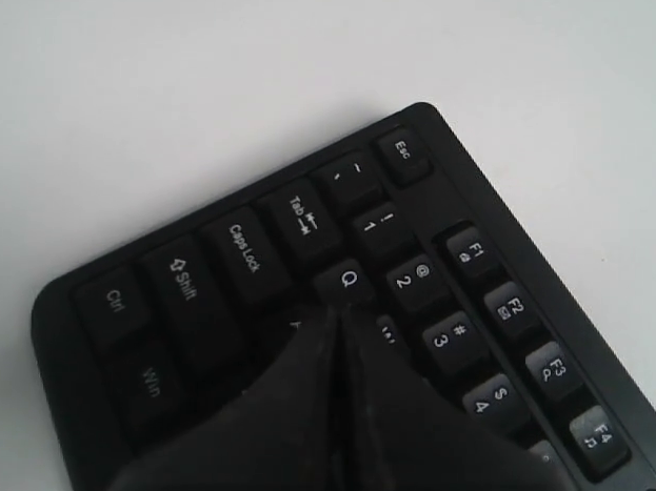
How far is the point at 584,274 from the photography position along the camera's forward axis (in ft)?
0.583

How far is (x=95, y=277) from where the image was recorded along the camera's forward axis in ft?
0.492

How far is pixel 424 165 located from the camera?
162 mm

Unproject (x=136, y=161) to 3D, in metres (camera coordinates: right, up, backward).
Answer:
(-0.065, 0.029, -0.176)

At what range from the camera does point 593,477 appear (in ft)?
0.446

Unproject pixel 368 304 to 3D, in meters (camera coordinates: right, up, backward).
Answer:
(0.011, -0.017, -0.147)

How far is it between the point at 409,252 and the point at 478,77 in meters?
0.088

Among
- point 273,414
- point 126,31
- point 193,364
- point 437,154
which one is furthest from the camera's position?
point 126,31

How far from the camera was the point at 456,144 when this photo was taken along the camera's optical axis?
0.548 feet

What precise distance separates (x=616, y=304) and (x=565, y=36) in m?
0.109

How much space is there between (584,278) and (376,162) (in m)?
0.082

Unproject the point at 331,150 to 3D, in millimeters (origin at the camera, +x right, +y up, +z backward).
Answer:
(1, 30, -165)

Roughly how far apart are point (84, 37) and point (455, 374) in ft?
0.567

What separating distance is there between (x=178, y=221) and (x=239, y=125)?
0.047 meters

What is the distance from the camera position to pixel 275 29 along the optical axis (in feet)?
0.647

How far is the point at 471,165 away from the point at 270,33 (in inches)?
3.68

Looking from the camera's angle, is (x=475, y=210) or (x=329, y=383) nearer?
(x=329, y=383)

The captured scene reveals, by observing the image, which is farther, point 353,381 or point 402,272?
point 402,272

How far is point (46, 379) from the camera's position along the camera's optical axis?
0.474 feet

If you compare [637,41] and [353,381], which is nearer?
[353,381]

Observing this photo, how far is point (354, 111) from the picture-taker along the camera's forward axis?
0.621 feet

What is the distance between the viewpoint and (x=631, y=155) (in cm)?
19.2

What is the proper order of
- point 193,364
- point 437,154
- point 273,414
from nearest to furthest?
1. point 273,414
2. point 193,364
3. point 437,154
